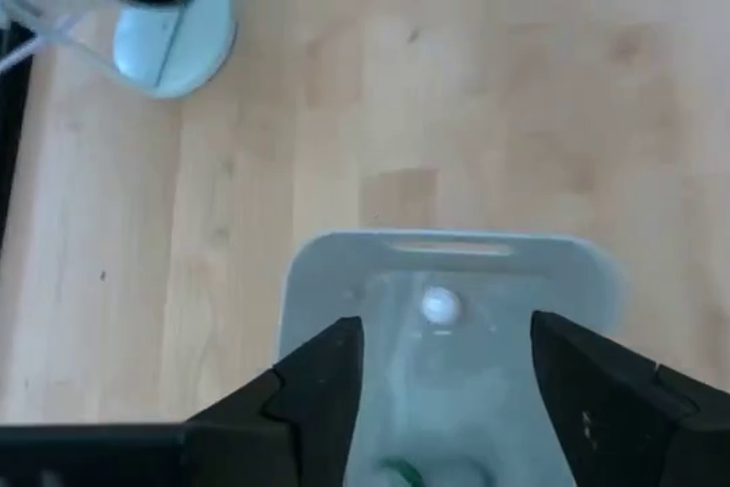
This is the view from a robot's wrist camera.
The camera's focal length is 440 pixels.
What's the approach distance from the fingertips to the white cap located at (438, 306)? About 11.6 cm, forward only.
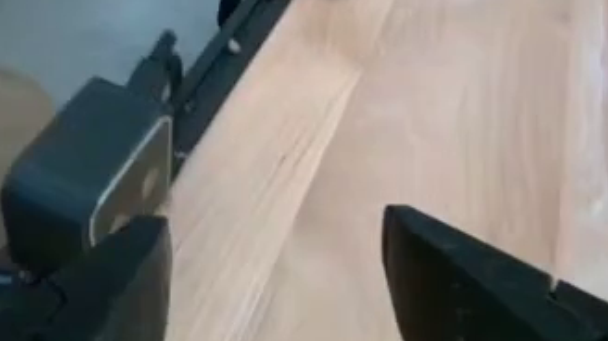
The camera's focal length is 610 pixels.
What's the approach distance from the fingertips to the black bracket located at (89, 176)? About 3.5 cm, forward only.
